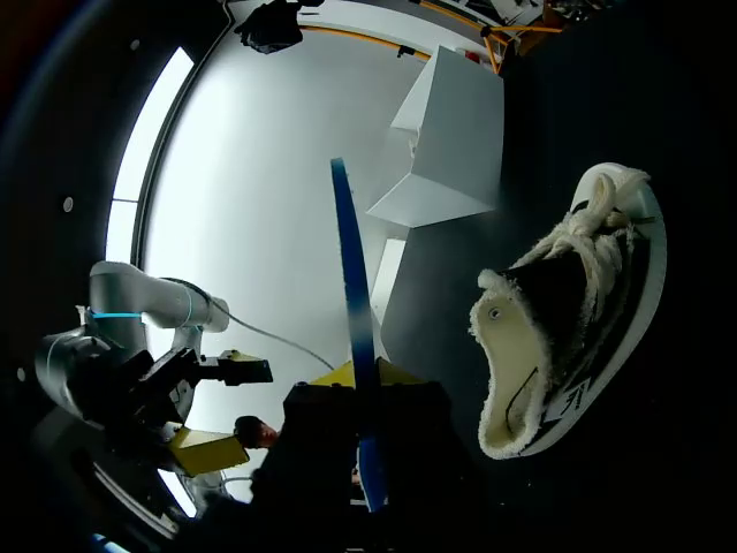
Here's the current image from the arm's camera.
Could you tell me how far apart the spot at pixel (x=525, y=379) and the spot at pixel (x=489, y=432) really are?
0.060m.
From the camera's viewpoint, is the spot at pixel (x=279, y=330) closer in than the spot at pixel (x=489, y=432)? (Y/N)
N.
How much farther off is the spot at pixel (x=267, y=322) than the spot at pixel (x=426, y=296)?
1.082m.
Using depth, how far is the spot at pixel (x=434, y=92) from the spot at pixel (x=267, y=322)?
1.637m.
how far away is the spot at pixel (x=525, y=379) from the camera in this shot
0.148m.
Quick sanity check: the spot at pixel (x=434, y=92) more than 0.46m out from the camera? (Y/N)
N.
